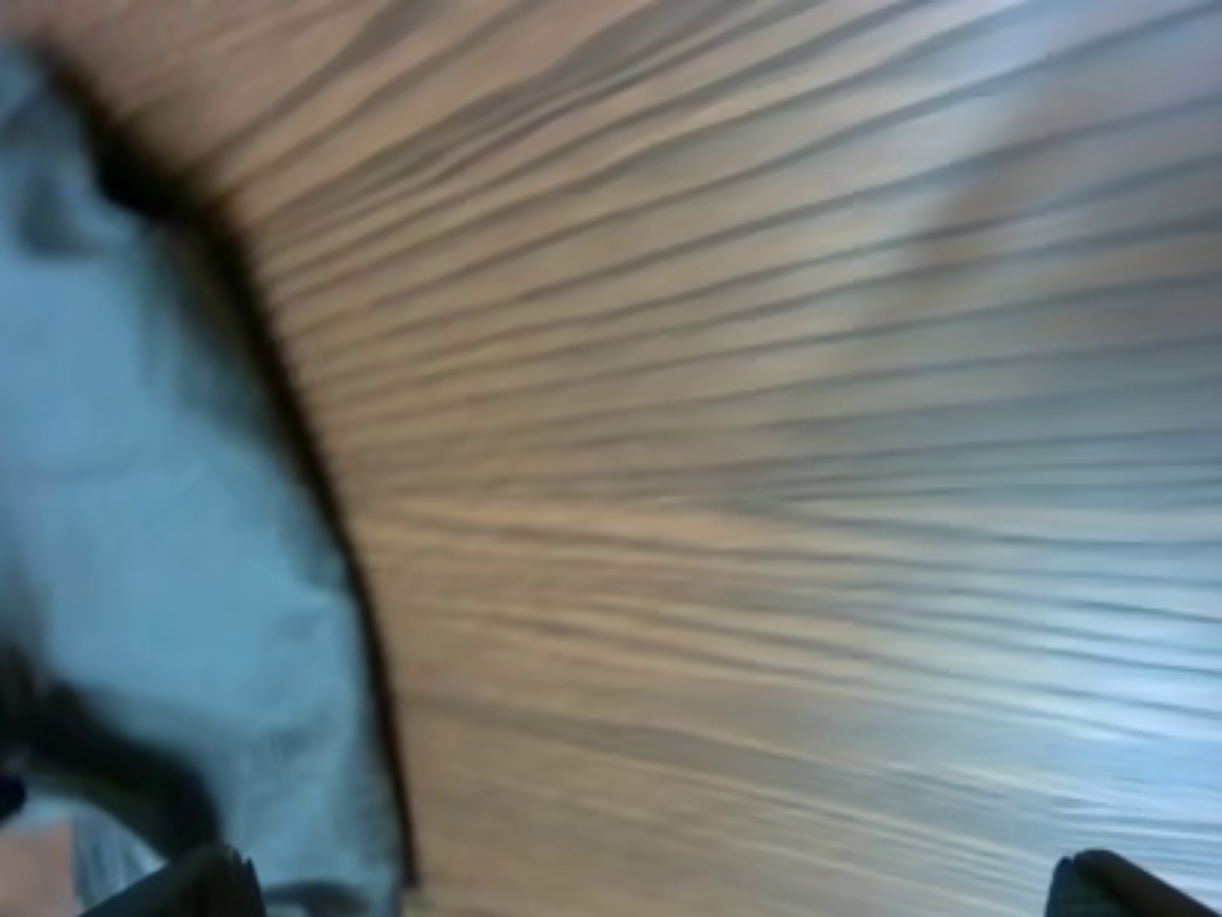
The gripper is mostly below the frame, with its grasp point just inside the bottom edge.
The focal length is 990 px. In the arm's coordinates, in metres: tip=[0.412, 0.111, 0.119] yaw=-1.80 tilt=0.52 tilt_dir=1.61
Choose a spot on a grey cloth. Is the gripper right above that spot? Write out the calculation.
Grey cloth: at (37, 440)
Going straight down, the gripper lands at: (974, 417)
Error right in the image ≈ -0.295 m
Error up in the image ≈ -0.066 m
Image right, in the arm's axes = (cos(yaw), sin(yaw)) = (cos(-1.80), sin(-1.80)) = (-0.227, -0.974)
Image up, in the arm's axes = (-sin(yaw), cos(yaw)) = (0.974, -0.227)
Move = error right × image right + error up × image up = -0.295 × (-0.227, -0.974) + (-0.066) × (0.974, -0.227) = (0.003, 0.302) m
Goal = tip + move = (0.412, 0.111) + (0.003, 0.302) = (0.415, 0.413) m
Distance to move = √(0.003² + 0.302²) = 0.302 m
Lined up (within 0.02 m)? 0.302 ≥ 0.02, so no
